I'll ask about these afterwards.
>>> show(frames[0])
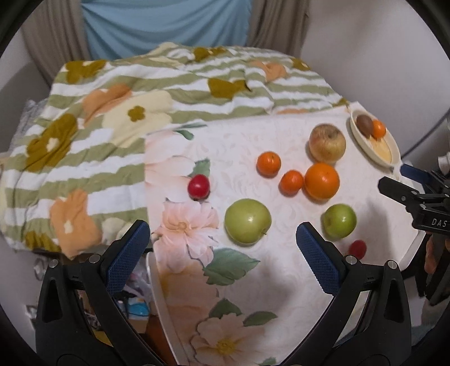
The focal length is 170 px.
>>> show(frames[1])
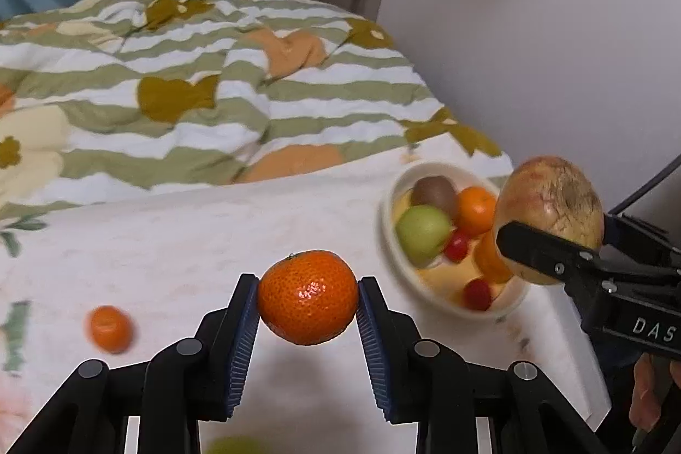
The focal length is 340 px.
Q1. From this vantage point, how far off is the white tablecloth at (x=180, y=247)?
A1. approximately 28.8 centimetres

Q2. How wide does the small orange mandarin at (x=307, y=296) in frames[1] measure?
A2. approximately 3.4 centimetres

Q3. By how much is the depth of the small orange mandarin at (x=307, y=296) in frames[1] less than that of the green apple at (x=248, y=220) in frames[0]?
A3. 8.0 centimetres

